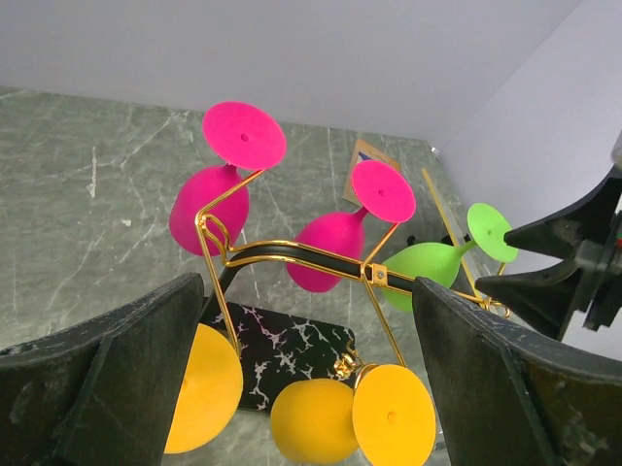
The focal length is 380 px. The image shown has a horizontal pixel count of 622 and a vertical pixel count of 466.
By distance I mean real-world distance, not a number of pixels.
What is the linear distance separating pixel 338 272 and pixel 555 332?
0.594 ft

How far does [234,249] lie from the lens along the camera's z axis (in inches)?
13.10

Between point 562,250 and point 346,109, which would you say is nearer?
point 562,250

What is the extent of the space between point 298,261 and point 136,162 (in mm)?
456

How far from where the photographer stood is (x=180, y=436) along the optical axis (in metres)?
0.21

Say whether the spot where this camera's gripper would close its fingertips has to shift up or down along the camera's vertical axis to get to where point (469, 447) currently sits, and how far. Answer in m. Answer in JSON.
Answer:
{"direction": "down", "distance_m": 0.036}

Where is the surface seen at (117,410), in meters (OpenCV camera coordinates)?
(-0.043, 0.039, 0.085)

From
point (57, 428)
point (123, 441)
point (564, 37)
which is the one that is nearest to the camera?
point (57, 428)

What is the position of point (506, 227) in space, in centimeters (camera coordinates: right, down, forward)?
(23.2, -0.9, 44.5)

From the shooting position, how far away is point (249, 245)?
12.83 inches

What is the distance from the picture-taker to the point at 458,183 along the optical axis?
1.03m

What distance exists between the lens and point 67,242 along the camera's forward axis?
0.52 meters

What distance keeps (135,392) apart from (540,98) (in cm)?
99.1

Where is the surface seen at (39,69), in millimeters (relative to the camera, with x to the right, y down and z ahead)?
(-440, -270, 611)

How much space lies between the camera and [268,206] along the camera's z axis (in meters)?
0.70

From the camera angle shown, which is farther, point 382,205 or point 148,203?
point 148,203

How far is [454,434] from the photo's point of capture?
4.21 inches

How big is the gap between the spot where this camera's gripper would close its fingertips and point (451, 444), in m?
0.07

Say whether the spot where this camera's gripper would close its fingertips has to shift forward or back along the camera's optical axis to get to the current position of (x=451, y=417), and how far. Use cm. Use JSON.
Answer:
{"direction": "back", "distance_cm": 4.0}

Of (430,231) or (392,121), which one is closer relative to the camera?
(430,231)

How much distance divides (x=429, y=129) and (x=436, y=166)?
0.10m

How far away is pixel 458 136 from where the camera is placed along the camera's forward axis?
1.03 m

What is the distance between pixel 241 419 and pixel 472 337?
0.47m

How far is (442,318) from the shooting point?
0.12 metres

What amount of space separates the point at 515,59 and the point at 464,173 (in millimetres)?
289

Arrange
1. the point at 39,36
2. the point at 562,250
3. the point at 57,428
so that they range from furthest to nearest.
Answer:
1. the point at 39,36
2. the point at 562,250
3. the point at 57,428

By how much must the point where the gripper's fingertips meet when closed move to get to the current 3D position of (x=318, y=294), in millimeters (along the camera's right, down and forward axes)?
(13, 81, 495)
